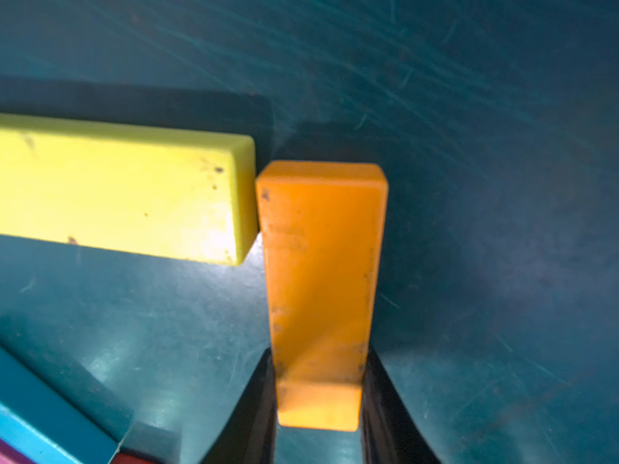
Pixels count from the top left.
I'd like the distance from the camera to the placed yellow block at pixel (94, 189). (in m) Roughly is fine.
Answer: 0.06 m
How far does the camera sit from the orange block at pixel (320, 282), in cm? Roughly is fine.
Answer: 7 cm
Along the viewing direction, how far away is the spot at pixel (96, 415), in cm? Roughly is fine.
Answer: 14 cm
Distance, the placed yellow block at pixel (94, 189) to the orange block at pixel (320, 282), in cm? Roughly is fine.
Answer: 6 cm
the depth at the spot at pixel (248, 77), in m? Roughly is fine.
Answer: 0.06 m
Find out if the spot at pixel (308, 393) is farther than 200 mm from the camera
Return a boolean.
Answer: false
